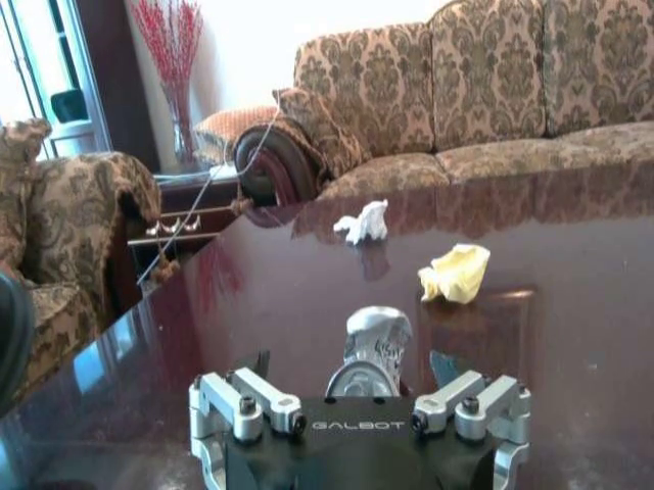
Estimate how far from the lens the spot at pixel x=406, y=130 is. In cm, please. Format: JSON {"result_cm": 169.4}
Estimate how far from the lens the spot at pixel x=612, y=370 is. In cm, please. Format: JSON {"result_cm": 25.8}
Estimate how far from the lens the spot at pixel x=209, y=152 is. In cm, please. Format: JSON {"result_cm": 178.7}
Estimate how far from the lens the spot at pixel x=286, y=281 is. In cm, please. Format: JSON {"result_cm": 47.9}
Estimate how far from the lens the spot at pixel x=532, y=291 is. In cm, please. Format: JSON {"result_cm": 36.8}
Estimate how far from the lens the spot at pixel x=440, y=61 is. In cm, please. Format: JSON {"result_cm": 166.9}
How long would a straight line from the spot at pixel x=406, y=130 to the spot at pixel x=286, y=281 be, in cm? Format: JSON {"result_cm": 138.3}
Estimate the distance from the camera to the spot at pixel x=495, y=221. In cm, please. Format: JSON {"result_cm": 56.3}
